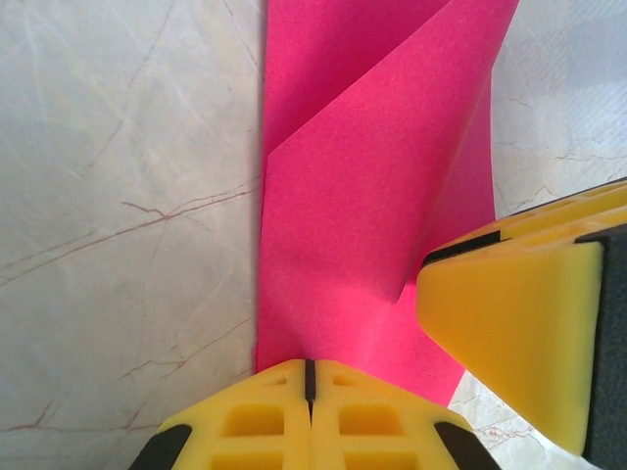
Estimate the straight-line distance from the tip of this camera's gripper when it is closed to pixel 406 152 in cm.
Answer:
6.6

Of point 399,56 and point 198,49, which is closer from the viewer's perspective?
point 198,49

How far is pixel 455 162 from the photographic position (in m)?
0.12

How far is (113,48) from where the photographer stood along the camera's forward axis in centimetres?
6.4

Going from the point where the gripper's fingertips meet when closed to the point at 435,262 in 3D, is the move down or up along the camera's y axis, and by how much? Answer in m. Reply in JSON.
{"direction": "up", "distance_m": 0.029}

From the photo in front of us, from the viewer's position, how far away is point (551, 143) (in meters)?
0.17

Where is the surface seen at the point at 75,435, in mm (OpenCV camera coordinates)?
(-40, 34, 66)

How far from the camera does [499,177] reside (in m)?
0.15

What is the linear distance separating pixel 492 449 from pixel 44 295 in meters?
0.18

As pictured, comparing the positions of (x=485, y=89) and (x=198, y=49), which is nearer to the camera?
(x=198, y=49)

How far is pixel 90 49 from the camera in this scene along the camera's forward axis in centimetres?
6.2

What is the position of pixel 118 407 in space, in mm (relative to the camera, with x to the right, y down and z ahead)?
(-35, 31, 70)

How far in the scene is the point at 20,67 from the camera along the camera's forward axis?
5.6 cm

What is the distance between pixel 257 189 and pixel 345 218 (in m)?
0.03

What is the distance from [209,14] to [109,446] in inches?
3.25

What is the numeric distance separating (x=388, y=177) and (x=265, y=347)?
0.05 meters

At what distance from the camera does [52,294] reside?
62 mm

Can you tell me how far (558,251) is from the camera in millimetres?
60

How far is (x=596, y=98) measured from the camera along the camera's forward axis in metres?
0.20

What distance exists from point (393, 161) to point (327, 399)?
0.06 metres

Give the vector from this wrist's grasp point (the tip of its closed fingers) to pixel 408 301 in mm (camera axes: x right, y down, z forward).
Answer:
(29, -16, 23)

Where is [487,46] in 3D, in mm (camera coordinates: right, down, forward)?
(57, -60, 121)

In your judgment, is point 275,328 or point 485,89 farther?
point 485,89

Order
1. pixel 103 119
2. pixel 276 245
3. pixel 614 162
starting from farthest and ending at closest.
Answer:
pixel 614 162 > pixel 276 245 > pixel 103 119

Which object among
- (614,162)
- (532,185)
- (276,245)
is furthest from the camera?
(614,162)

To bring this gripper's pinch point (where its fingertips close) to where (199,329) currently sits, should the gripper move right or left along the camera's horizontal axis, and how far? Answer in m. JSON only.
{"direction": "left", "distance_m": 0.023}

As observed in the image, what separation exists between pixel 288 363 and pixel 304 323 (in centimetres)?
1.0
